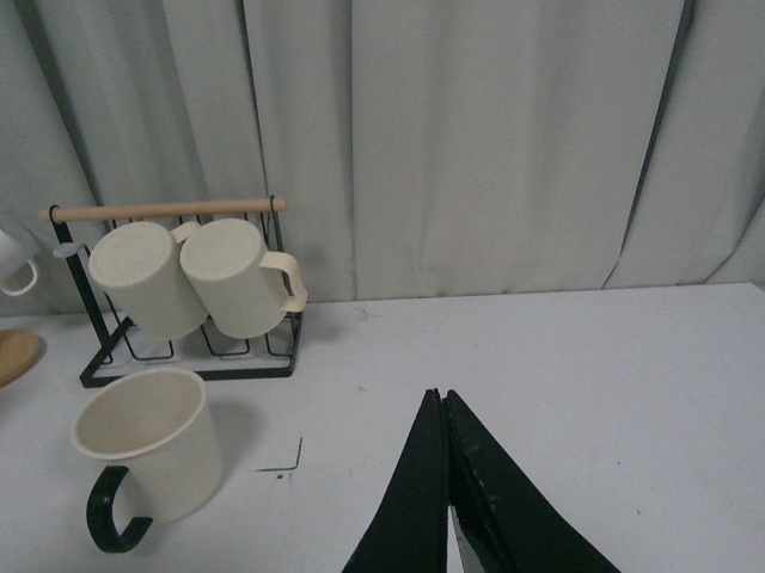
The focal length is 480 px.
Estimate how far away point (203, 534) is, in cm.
36.0
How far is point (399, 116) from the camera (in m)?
0.49
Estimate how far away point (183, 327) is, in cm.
47.3
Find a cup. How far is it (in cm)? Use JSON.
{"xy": [145, 430], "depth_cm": 40.4}
